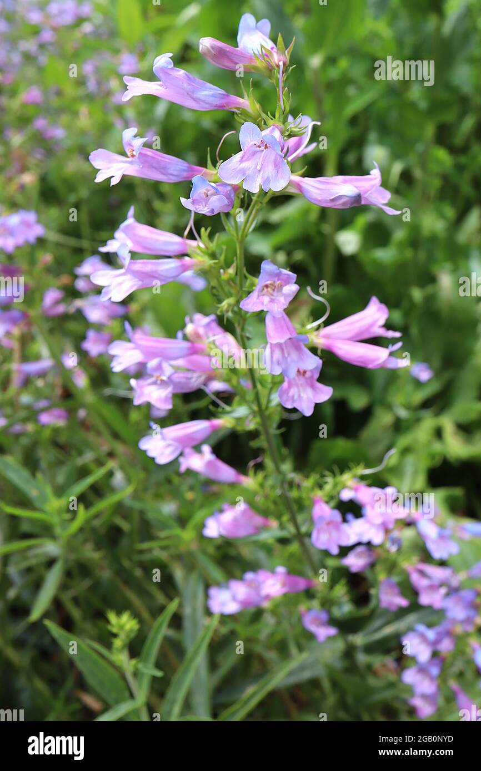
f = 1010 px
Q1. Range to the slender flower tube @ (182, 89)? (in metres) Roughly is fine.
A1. 0.22m

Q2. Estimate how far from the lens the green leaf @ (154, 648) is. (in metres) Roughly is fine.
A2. 0.28m

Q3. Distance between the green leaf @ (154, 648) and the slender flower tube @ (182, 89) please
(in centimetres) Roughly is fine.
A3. 15cm

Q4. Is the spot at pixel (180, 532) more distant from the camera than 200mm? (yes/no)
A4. yes

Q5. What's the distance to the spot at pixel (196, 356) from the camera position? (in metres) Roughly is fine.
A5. 0.26m

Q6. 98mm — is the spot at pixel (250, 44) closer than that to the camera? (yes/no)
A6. no

